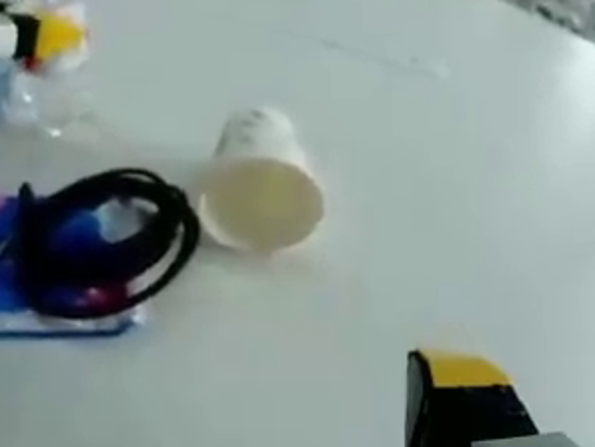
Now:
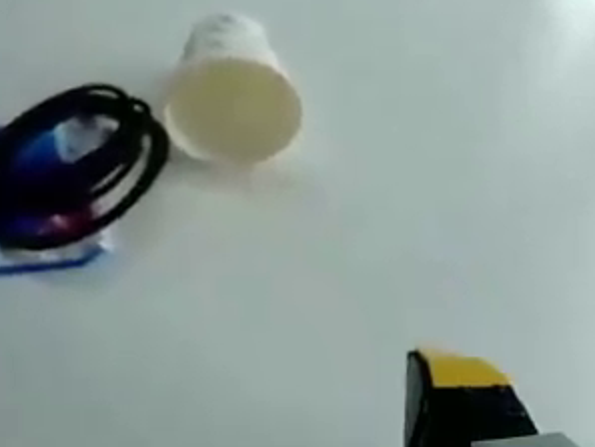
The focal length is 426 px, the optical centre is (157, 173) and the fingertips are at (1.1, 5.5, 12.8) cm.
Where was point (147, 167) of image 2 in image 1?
[180, 251]
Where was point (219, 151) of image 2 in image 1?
[248, 240]
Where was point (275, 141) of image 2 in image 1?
[299, 231]
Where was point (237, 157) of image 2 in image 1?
[264, 245]
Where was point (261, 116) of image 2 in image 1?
[287, 210]
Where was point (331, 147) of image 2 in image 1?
[349, 235]
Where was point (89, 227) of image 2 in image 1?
[124, 303]
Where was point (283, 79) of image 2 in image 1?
[308, 177]
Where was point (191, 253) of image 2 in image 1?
[217, 331]
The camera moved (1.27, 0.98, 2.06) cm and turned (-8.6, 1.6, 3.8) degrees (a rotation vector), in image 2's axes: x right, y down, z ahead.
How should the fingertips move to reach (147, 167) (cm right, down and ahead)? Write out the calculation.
Same point in image 1: (180, 251)
Lens distortion: small
Corrected for the turn = (180, 251) rotated by (8.6, -1.6, -3.8) degrees = (171, 185)
Shift in x = 171 − 147 = 24 px
Pixels from centre = 171 − 157 = 14 px
Depth = (focal length × move right − pixels from centre × move ahead) ÷ shift = (426 × 1.27 − 14 × 2.06) ÷ 24 = (541.02 − 28.84) ÷ 24 = 512.18 ÷ 24 = 21.3 cm
Right of the camera = (x − centre x) × depth ÷ focal length = (147 − 157) × 21.3 ÷ 426 = -0.5 cm
Down from the camera = (y − centre y) × depth ÷ focal length = (167 − 173) × 21.3 ÷ 426 = -0.3 cm
From the fingertips = (right, down, depth) − fingertips = (-0.5, -0.3, 21.3) − (1.1, 5.5, 12.8) = (-1.6, -5.8, 8.5) cm
Between the fingers? no
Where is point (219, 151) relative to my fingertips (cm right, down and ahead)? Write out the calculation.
Same point in image 1: (248, 240)
Lens distortion: too large to triangulate
Depth by eye ≈ 22.8 cm
Right of the camera = (x − centre x) × depth ÷ focal length = (219 − 157) × 22.8 ÷ 426 = 3.3 cm
Down from the camera = (y − centre y) × depth ÷ focal length = (151 − 173) × 22.8 ÷ 426 = -1.2 cm
From the fingertips = (right, down, depth) − fingertips = (3.3, -1.2, 22.8) − (1.1, 5.5, 12.8) = (2.2, -6.7, 10.0) cm
Between the fingers? no
